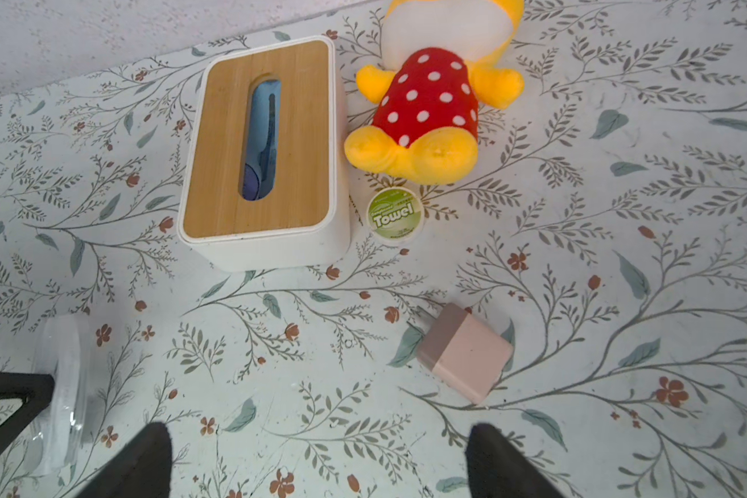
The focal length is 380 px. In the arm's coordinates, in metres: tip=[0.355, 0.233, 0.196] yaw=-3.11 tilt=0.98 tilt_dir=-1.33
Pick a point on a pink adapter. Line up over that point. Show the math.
Pink adapter: at (467, 352)
Going straight down, the gripper lands at: (400, 448)
Offset right in the image ≈ 0.049 m
Offset up in the image ≈ 0.050 m
Image right, in the arm's axes = (cos(yaw), sin(yaw)) = (cos(-3.11), sin(-3.11)) = (-1.000, -0.032)
Image up, in the arm's axes = (-sin(yaw), cos(yaw)) = (0.032, -1.000)
Move = offset right × image right + offset up × image up = 0.049 × (-1.000, -0.032) + 0.050 × (0.032, -1.000) = (-0.047, -0.052) m
Target = tip + move = (0.355, 0.233) + (-0.047, -0.052) = (0.308, 0.181) m
Length of the move = √((-0.047)² + (-0.052)²) = 0.070 m
Lined up already (within 0.02 m)? 0.070 ≥ 0.02, so no
